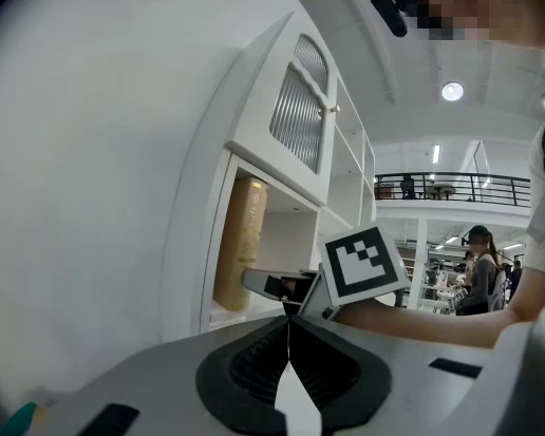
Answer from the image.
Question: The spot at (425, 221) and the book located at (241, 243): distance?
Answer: 4550 millimetres

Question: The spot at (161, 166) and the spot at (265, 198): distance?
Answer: 287 millimetres

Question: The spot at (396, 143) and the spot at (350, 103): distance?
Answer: 3618 millimetres

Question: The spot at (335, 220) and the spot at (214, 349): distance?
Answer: 536 millimetres

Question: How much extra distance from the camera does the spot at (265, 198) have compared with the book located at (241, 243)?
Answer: 38 millimetres

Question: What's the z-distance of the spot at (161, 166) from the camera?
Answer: 353 millimetres

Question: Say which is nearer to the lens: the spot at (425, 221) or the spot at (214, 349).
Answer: the spot at (214, 349)

